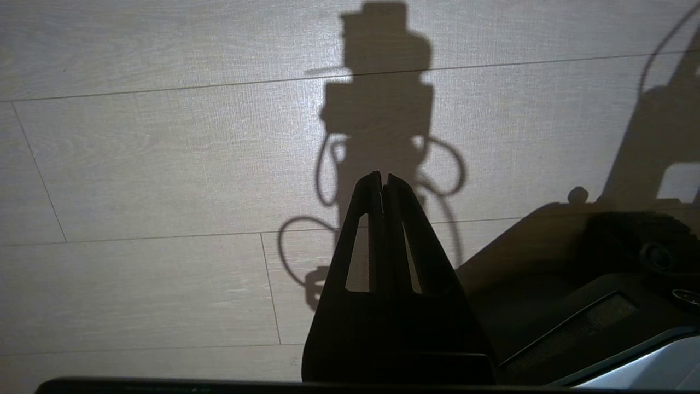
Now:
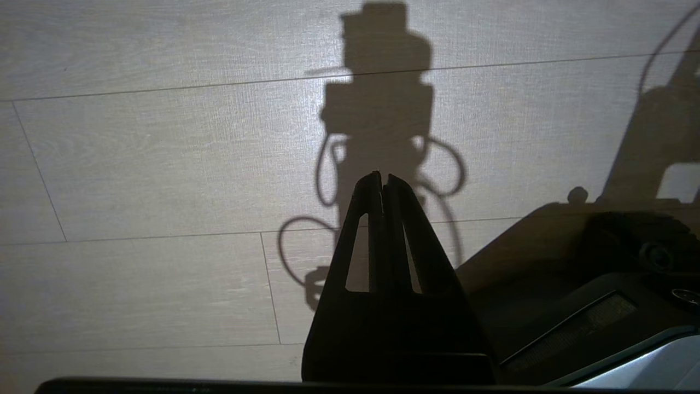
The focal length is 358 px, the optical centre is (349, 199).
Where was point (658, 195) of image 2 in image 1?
[659, 195]
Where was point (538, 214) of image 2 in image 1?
[538, 214]
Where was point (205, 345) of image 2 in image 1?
[205, 345]
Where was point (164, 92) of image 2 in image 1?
[164, 92]
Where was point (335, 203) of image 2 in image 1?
[335, 203]
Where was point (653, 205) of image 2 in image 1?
[654, 205]
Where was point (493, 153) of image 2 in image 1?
[493, 153]
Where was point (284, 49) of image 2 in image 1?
[284, 49]
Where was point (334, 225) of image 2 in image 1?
[335, 226]
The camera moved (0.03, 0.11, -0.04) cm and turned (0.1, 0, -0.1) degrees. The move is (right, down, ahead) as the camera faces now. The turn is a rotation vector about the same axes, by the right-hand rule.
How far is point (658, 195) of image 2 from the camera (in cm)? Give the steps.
Same point in image 1: (659, 195)
Lens distortion: small
Corrected for the turn = (659, 195) rotated by (-0.1, 0, 0.1) degrees = (659, 196)
Parallax in x = 659 - 658 = 1 px, too small to triangulate
Depth ~ 46.3 cm
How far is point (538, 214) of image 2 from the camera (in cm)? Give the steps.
Same point in image 1: (538, 214)
Lens distortion: small
Corrected for the turn = (538, 214) rotated by (-0.1, 0, 0.1) degrees = (538, 215)
Parallax in y = 215 - 214 = 1 px, too small to triangulate
Depth ~ 47.6 cm
